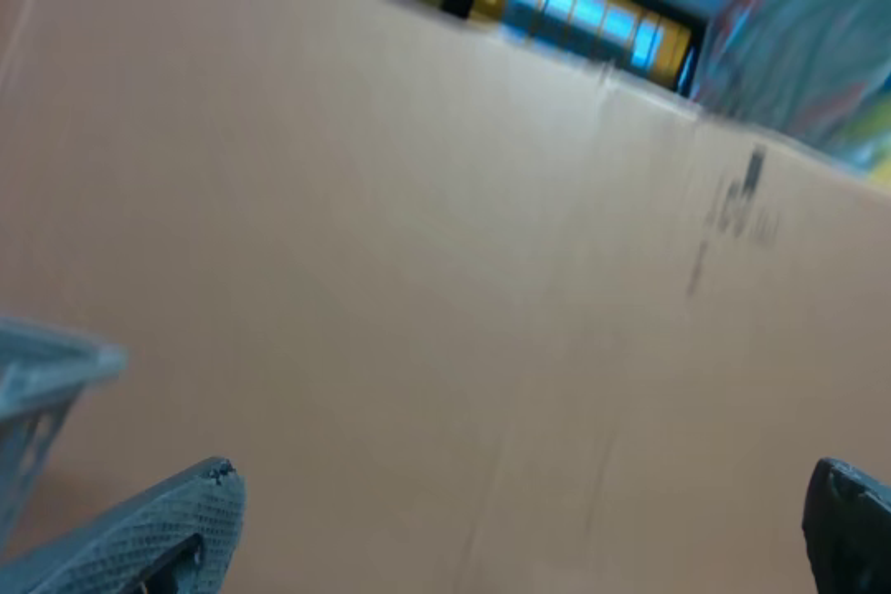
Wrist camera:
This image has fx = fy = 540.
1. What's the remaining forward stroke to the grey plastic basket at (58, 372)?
Estimated 21.4 centimeters.
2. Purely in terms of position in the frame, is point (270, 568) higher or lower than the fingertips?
In the frame, point (270, 568) appears lower than the fingertips.
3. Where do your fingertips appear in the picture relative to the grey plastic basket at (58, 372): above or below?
The fingertips appear below the grey plastic basket at (58, 372) in the picture.
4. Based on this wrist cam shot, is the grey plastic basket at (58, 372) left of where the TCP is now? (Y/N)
Y
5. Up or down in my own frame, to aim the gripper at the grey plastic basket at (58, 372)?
It's down.
